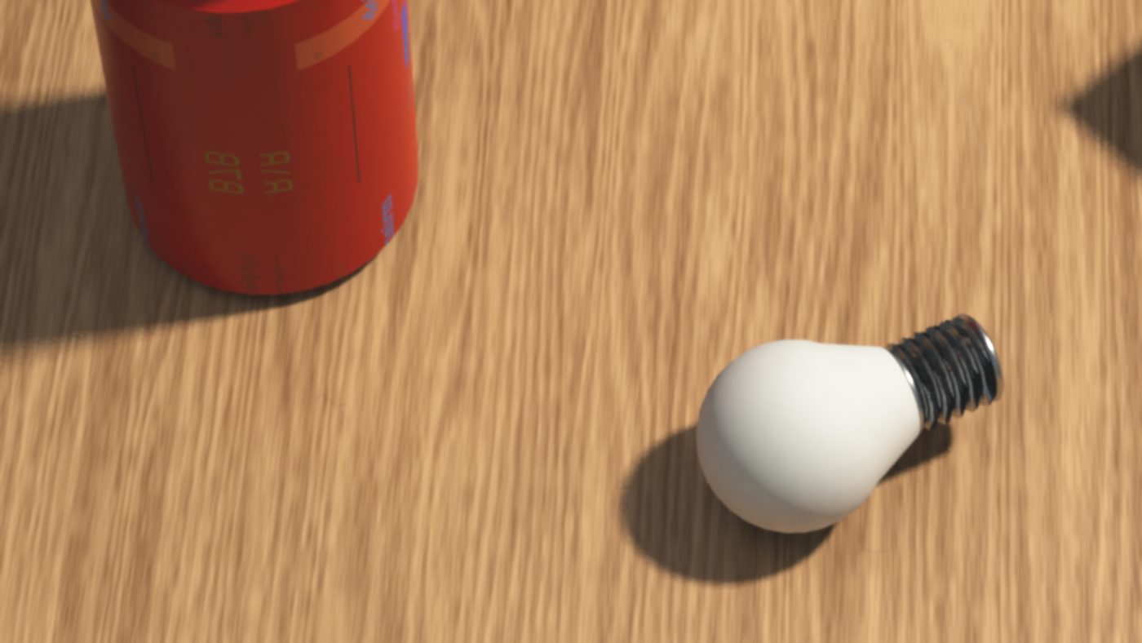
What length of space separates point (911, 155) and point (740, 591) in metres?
0.150

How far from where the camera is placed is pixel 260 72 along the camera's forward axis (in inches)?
36.66

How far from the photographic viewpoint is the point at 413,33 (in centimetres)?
107.2

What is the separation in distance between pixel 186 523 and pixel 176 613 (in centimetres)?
2.7

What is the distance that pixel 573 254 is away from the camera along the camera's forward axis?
3.376ft

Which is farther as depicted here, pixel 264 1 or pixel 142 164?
pixel 142 164

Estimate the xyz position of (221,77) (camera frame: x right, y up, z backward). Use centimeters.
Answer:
(-8.8, 6.2, -93.2)

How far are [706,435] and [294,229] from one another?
0.127 m

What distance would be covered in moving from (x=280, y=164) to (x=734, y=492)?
14.6 centimetres

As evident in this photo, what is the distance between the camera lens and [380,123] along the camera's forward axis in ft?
3.209

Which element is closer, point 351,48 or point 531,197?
point 351,48

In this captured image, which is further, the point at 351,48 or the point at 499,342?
the point at 499,342

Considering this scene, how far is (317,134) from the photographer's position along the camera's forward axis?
96.0cm

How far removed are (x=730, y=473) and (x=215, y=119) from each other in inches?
6.33

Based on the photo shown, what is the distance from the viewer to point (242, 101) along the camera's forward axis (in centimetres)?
94.1

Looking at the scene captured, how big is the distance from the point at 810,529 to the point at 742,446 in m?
0.032

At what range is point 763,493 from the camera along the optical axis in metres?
0.948

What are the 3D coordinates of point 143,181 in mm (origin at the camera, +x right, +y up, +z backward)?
(-115, 38, -994)

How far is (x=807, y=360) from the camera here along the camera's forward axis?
95.2 cm

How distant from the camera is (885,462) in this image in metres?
0.959

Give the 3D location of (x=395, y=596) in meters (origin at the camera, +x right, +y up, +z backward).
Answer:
(-0.046, -0.072, -0.970)
